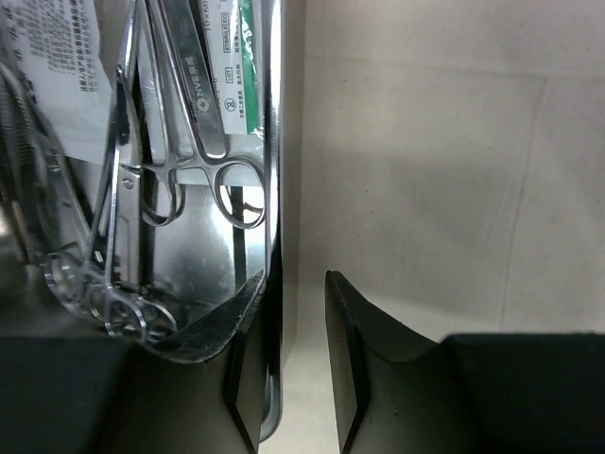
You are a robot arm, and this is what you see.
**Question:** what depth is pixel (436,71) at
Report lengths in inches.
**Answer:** 4.4 in

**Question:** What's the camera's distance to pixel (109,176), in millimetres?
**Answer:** 157 mm

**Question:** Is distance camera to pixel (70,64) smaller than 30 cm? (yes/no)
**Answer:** yes

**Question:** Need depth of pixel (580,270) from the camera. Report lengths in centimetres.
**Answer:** 12.3 cm

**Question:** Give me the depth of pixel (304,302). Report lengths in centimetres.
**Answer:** 15.8 cm

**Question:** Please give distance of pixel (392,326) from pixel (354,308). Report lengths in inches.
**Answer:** 0.6 in

